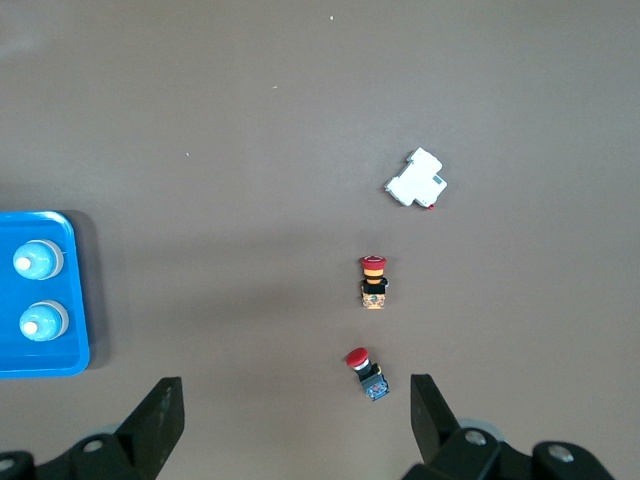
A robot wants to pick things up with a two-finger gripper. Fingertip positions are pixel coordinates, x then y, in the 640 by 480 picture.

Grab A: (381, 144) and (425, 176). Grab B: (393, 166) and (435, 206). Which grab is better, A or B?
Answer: B

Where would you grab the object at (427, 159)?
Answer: [[395, 165], [438, 200]]

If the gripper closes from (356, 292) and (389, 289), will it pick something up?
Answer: Yes

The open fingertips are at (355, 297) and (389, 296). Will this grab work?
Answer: Yes

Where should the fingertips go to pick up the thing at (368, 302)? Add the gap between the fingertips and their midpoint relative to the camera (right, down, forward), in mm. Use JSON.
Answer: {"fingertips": [[355, 281], [392, 280]], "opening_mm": 59, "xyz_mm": [81, 62, 606]}

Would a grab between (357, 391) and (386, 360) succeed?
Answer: Yes

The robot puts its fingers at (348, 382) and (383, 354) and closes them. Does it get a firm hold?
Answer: Yes

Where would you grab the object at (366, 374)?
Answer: [[353, 379], [384, 361]]

